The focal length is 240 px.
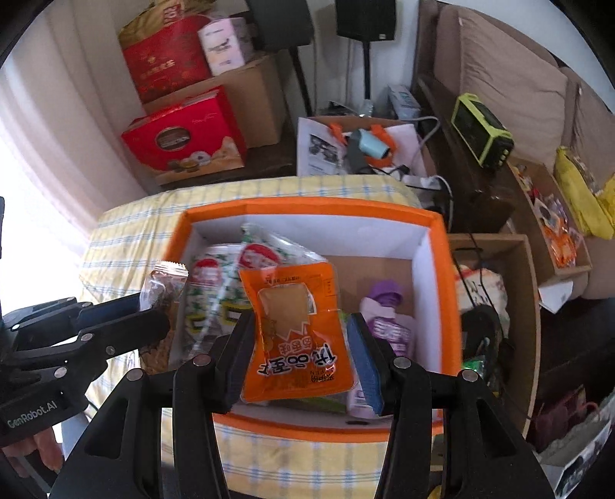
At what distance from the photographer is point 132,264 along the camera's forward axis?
0.974 feet

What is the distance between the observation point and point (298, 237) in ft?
0.791

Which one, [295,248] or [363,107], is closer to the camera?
[295,248]

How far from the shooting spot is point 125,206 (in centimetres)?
37.3

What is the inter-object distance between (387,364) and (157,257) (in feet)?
1.072

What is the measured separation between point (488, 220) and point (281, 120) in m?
0.660

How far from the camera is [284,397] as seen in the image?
0.108 m

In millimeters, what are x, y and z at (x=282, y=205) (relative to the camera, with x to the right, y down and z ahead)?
(-17, -45, 212)

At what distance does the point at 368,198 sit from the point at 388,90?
2.620ft

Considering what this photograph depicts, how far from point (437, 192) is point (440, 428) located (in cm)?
48.8

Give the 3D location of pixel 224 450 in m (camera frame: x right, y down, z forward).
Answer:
(-0.076, 0.195, 0.167)

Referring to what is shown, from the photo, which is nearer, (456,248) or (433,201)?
(456,248)

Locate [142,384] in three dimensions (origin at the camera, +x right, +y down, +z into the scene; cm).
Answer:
(-5.4, 4.4, 5.8)

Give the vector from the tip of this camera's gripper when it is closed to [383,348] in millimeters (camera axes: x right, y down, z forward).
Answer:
(32, 1, -42)

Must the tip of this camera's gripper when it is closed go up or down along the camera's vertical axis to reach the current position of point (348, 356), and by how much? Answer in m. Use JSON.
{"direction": "down", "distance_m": 0.019}

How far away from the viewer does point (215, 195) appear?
331mm

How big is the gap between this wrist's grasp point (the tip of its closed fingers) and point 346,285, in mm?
117

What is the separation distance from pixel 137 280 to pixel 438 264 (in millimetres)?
366

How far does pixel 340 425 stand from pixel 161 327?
5.14 inches

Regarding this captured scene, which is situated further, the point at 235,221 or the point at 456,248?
the point at 456,248

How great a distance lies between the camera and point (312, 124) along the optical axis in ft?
1.941

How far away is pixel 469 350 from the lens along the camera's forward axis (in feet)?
1.029

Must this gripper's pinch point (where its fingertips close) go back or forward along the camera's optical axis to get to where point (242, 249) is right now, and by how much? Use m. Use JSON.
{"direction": "forward", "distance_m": 0.067}

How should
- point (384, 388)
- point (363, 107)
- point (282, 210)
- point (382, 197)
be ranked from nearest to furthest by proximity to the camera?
point (384, 388) < point (282, 210) < point (382, 197) < point (363, 107)

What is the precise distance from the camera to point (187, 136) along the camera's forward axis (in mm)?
512

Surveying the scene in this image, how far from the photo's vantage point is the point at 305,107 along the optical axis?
73.7cm

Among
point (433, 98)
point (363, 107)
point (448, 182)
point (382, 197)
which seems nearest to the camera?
point (382, 197)
